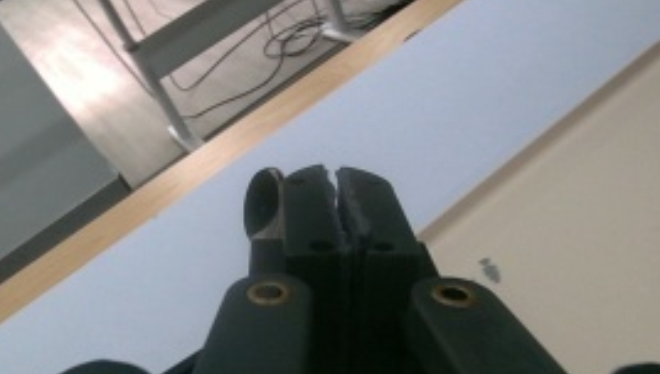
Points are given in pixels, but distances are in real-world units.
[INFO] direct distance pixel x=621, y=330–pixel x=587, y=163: 12.7 centimeters
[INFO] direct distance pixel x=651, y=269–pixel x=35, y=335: 42.8 centimeters
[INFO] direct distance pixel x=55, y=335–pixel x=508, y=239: 34.1 centimeters
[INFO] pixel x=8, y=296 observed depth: 50.1 centimeters
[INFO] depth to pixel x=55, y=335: 39.8 centimeters
